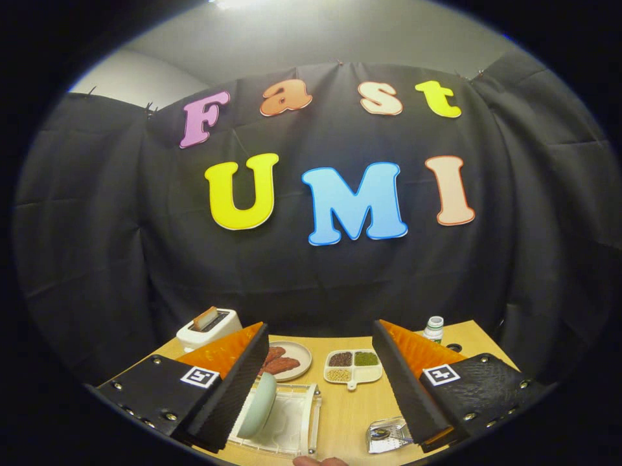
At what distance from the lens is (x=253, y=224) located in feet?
2.383

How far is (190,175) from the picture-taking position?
740mm

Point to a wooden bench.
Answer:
[350,415]

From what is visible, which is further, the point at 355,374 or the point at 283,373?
the point at 283,373

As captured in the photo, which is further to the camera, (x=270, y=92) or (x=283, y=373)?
(x=270, y=92)

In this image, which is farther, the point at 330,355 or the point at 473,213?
the point at 473,213

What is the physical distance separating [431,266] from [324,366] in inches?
20.57

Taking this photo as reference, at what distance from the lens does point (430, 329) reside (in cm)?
36.9

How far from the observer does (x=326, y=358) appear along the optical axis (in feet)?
1.746

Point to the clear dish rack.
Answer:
[293,428]

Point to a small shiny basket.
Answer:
(383,439)

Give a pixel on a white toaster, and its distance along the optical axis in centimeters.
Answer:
(209,331), 46.8 centimeters

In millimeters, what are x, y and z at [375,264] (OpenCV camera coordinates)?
(220, 122, 695)

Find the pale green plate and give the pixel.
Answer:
(259, 406)

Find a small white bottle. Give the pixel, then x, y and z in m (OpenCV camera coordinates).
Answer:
[435, 327], at (0.267, 0.234, 0.360)

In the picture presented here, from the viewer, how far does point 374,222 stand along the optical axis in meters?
0.684

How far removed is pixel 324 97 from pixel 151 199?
2.915 feet

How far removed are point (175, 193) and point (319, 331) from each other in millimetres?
868

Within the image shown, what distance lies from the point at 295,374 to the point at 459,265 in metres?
0.699

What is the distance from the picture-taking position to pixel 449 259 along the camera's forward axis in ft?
2.133

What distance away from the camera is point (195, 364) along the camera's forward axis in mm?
74

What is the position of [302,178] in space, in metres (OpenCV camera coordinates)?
(-0.029, -0.210, 0.698)

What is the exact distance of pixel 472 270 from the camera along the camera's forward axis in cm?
63.3
